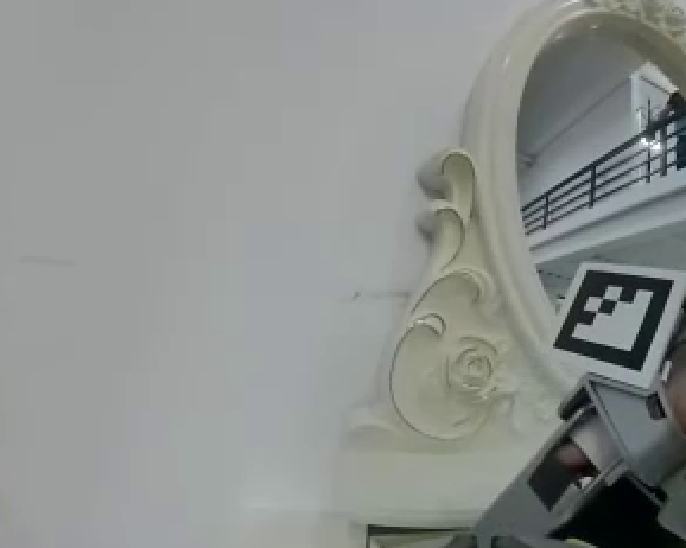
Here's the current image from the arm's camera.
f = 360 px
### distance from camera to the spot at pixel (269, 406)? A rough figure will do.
About 39 cm.

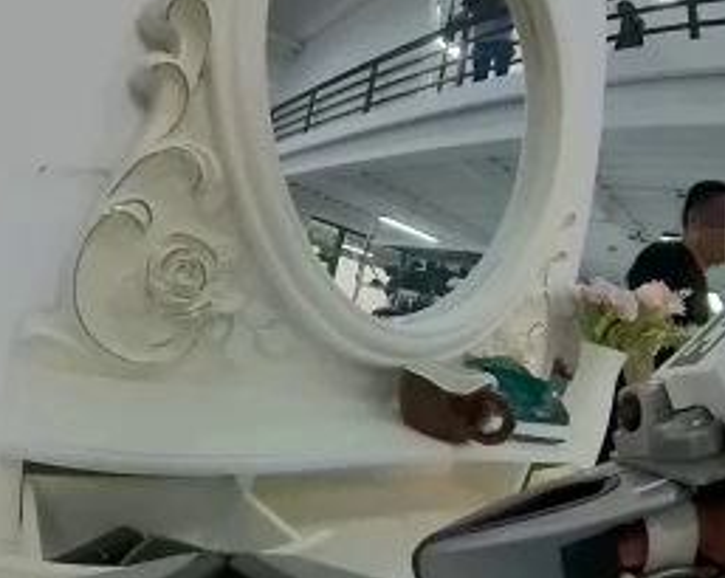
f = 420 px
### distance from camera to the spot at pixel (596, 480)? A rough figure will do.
About 19 cm.

